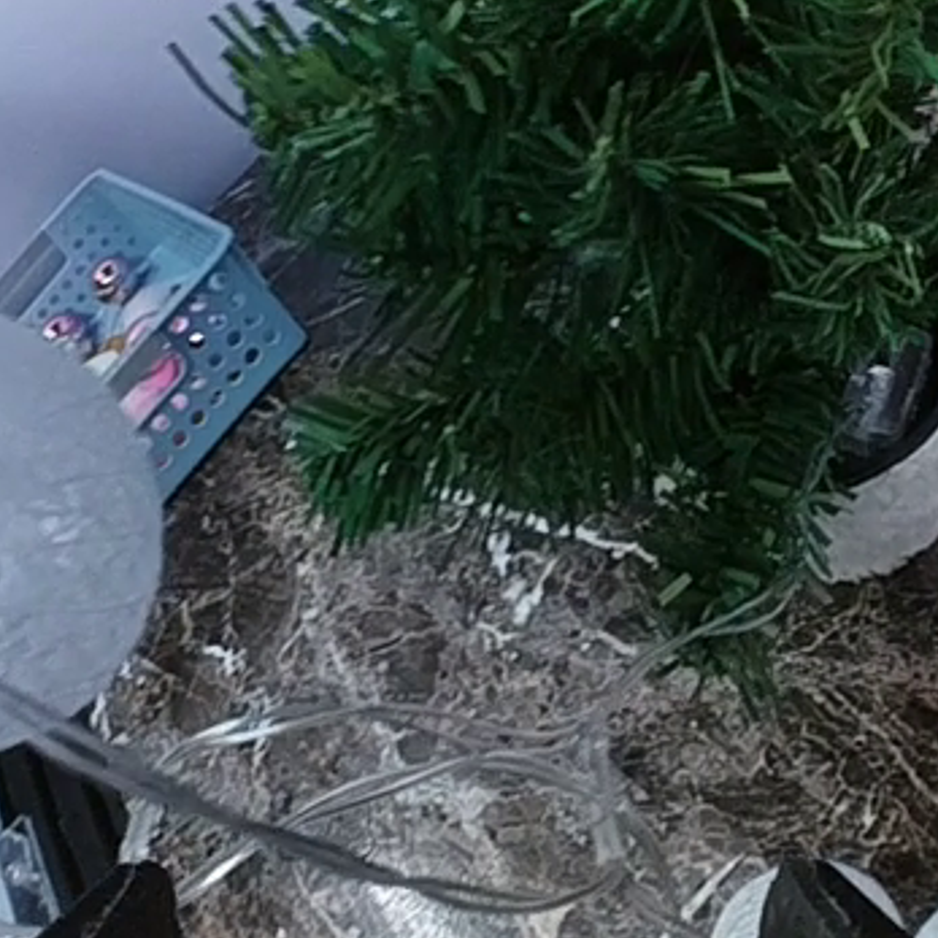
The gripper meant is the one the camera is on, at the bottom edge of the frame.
sideways offset the white pot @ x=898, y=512 vs gripper
a) right: 0.12 metres
b) left: 0.12 metres
a
How much should the hand move in the plane perpendicular to the gripper's axis to point right at the white ball @ x=1, y=547?
a) right: 0.04 metres, up: 0.05 metres
b) right: 0.04 metres, down: 0.05 metres
c) left: 0.04 metres, down: 0.05 metres
d) left: 0.04 metres, up: 0.05 metres
d
Looking at the image, does the tree @ x=620, y=82 sit to the right of the end effector?
a) No
b) Yes
b
wrist view, how much up or down to line the jaws with the tree @ x=620, y=82?
a) down: 0.08 metres
b) up: 0.08 metres
b
distance from camera to the tree @ x=620, y=82?
a) 0.20 metres
b) 0.11 metres
c) 0.06 metres
b
